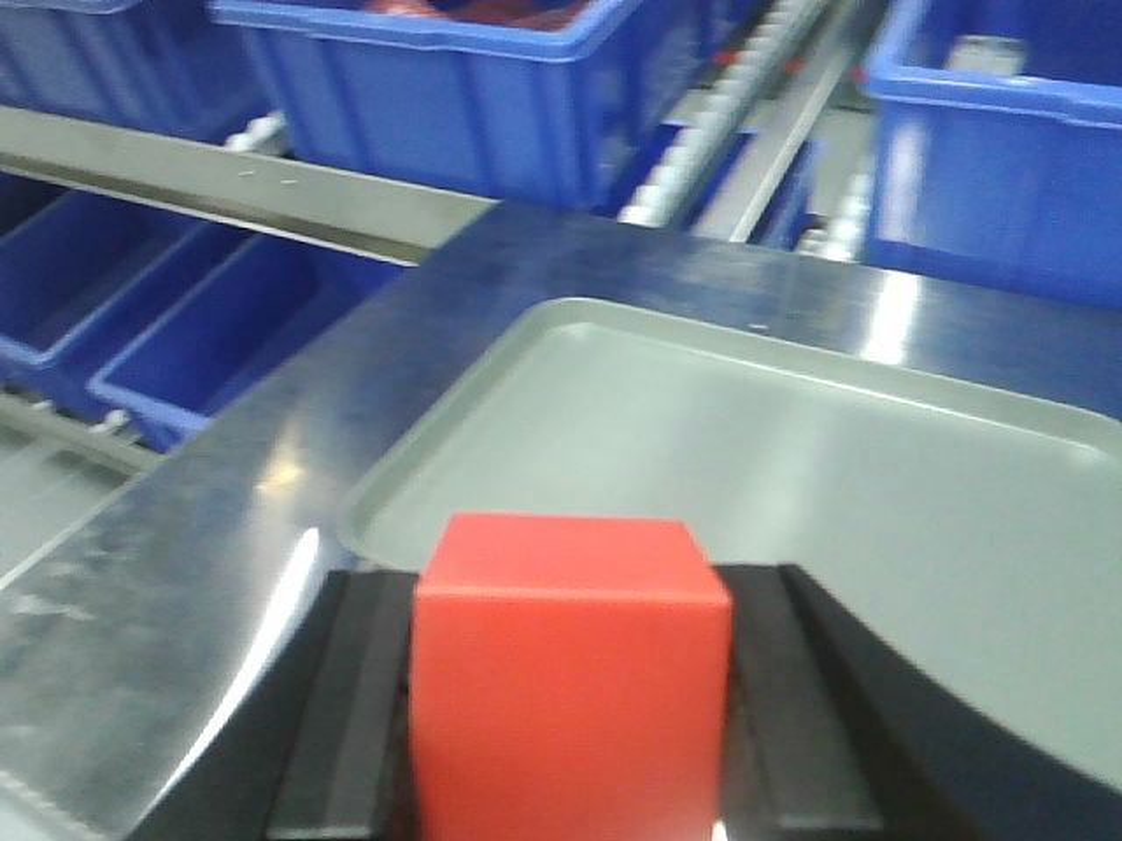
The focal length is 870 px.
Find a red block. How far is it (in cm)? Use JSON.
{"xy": [565, 673], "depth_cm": 8.7}
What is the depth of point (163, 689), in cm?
38.0
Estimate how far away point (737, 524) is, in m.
0.41
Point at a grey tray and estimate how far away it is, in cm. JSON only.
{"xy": [842, 456], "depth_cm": 45.4}
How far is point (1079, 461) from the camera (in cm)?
38.1
